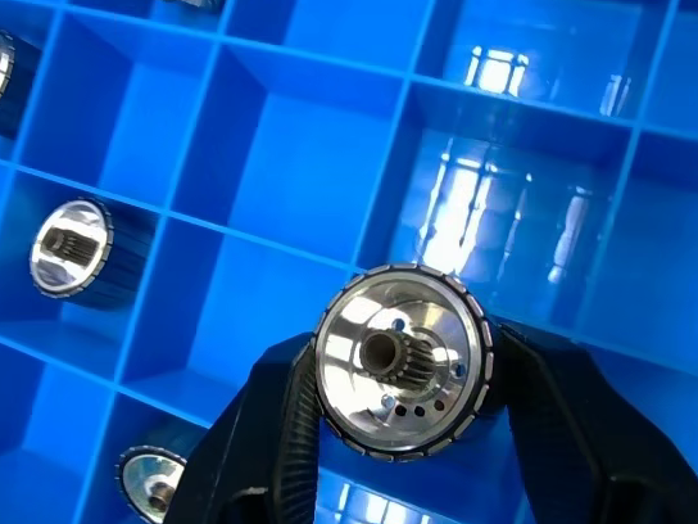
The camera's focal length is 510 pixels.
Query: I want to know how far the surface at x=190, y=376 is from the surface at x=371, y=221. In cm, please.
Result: Around 8.1 centimeters.
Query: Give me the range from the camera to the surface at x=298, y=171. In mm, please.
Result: Its depth is about 166 millimeters.
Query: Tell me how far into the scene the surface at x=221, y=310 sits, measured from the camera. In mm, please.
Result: 169 millimeters or so.
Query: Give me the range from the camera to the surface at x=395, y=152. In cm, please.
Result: 13.5 centimeters.
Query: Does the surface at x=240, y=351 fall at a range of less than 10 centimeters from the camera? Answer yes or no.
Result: No
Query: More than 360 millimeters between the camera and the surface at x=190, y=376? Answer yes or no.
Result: No
